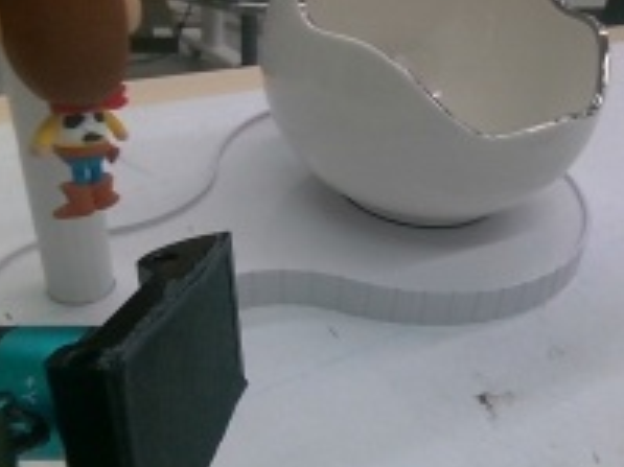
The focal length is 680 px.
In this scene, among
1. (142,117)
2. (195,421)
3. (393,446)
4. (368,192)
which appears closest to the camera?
(195,421)

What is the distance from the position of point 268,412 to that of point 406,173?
0.310ft

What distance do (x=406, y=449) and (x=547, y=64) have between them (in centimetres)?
18.4

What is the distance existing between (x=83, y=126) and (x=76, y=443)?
0.105 meters

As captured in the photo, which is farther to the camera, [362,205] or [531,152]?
[362,205]

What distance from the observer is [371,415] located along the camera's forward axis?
212 mm

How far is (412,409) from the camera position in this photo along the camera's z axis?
21.4 cm

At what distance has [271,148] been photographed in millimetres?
328

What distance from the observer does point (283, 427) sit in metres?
0.205

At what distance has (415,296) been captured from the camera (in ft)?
0.806

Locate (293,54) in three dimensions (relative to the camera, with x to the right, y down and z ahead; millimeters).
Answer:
(-5, -62, 243)

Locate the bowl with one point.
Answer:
[440,83]

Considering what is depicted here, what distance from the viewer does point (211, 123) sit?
351 mm

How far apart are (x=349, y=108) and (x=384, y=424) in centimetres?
10.6

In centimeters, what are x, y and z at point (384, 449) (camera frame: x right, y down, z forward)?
(2.2, 6.5, 20.0)

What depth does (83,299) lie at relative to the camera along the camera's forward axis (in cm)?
22.7

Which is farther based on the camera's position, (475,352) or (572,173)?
(572,173)

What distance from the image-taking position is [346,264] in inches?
10.06
